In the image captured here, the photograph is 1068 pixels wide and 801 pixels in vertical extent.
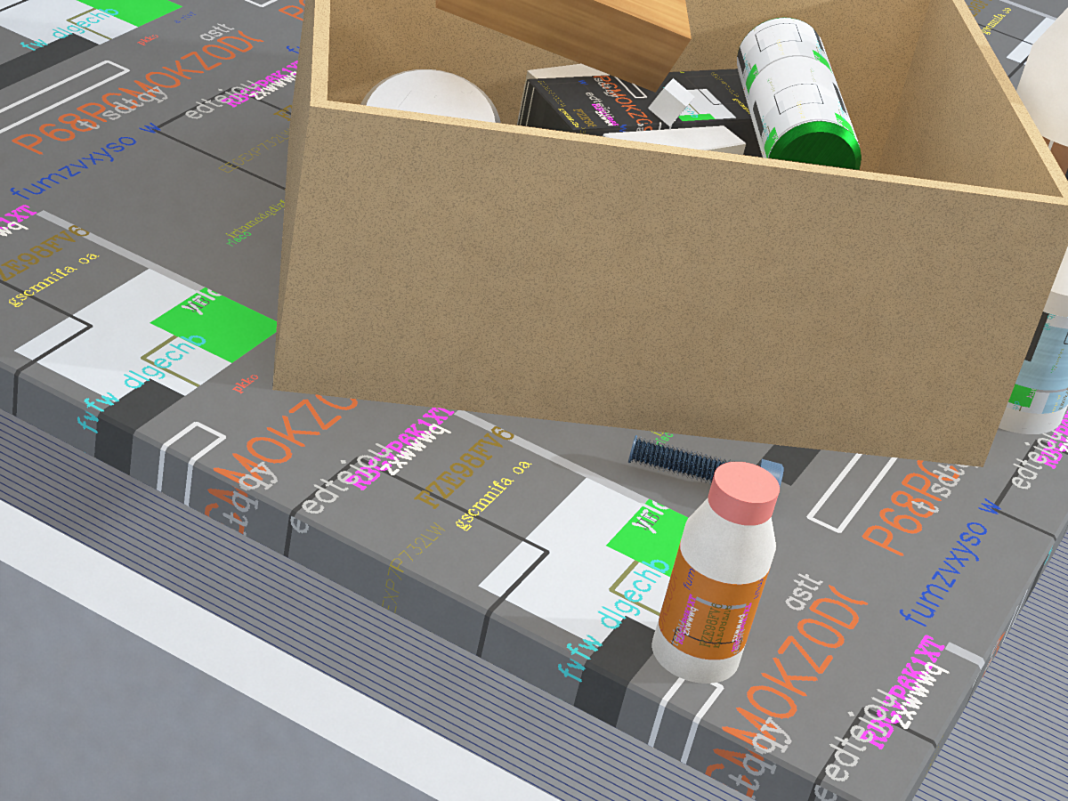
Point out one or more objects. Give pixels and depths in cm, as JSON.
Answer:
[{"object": "cube", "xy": [671, 102], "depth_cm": 118.7}]

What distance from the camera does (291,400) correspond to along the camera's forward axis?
42.54 inches

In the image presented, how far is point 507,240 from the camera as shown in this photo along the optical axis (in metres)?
1.04

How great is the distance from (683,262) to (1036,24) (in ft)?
2.57

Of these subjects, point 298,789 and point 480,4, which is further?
point 480,4

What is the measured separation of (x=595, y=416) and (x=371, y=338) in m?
0.13

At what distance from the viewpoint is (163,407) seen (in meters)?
1.05

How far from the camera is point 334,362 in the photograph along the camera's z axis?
3.535 ft

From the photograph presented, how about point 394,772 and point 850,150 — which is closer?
point 394,772

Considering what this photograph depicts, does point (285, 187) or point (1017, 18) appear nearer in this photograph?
point (285, 187)

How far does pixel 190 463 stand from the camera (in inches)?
40.29

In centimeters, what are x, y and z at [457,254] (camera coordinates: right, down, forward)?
(-3.9, -7.5, 104.4)

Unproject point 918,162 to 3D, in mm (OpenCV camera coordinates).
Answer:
(243, -150, 1287)

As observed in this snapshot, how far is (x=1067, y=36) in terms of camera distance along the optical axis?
3.762ft

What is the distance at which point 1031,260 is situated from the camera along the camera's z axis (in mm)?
1070

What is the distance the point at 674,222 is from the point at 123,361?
11.84 inches

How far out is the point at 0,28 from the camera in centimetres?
136.9

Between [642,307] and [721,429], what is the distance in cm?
9.4
